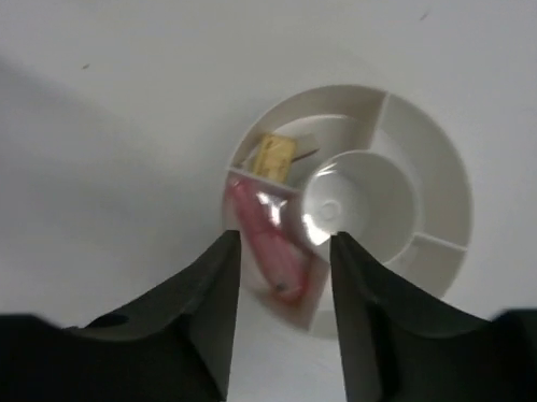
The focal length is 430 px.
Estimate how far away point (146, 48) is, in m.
0.328
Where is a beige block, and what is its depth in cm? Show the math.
Pixel: (276, 155)
Opposite edges: (257, 151), (291, 163)
Size in pixels = √((291 - 257)² + (163 - 151)²) = 36 px
Actual size ≈ 2.2 cm
Distance from the camera = focal length · actual size / size in pixels = 430 · 2.2 / 36 = 26.3 cm
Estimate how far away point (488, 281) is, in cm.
34.2
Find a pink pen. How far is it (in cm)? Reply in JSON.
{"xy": [269, 241], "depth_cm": 24.9}
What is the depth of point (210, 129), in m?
0.328
